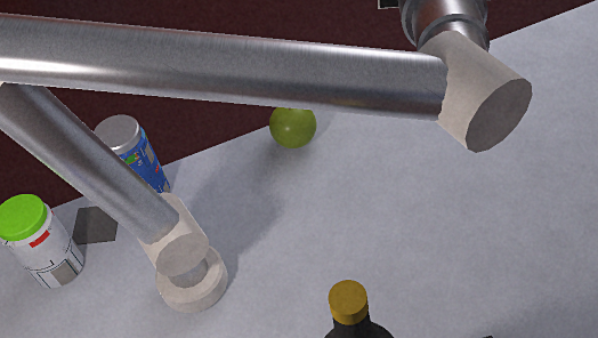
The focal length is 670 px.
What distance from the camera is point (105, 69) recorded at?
0.50 metres

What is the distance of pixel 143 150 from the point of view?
90.5 cm

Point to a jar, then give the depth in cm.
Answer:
[38, 240], 84.3 cm

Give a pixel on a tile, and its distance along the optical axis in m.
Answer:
(94, 226), 0.978 m

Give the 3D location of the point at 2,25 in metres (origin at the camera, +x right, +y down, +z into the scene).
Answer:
(-0.218, -0.106, 0.502)

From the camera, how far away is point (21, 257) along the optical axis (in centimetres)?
85.8

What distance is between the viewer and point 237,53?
19.82 inches

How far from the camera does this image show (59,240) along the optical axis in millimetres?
876

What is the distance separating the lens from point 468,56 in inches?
19.96

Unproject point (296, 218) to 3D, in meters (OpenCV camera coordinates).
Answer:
(-0.004, 0.069, 0.939)

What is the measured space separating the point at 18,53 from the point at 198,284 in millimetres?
429

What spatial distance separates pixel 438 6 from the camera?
58.7cm

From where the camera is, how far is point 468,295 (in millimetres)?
828

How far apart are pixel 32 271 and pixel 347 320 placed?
535 mm
